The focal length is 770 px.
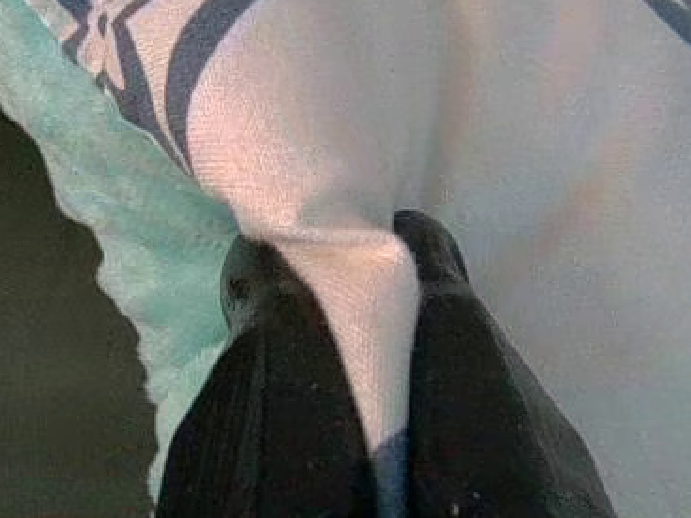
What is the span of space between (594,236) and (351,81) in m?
0.055

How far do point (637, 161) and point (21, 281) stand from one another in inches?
19.56

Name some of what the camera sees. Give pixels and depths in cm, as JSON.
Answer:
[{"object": "pillow", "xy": [533, 129], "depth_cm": 12.6}]

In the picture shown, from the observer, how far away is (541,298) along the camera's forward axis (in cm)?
11.6

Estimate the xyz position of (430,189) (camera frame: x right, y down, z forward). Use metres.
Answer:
(0.012, -0.010, 0.114)

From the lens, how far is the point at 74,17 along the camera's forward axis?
102mm

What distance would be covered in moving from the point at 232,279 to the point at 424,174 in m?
0.044

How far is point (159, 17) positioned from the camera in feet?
0.296

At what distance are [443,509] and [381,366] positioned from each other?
14 millimetres

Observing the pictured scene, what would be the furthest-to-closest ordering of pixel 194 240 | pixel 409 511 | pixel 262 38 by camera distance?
1. pixel 194 240
2. pixel 262 38
3. pixel 409 511

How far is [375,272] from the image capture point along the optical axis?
2.86 inches

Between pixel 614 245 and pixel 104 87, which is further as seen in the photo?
pixel 614 245

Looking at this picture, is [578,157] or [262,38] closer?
[262,38]

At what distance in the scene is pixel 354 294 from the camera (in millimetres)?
72

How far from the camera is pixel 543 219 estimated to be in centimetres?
12.1

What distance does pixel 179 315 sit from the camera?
123 millimetres

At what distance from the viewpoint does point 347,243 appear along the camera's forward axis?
0.074m

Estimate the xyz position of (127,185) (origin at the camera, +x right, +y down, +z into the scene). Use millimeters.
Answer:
(-34, -11, 116)
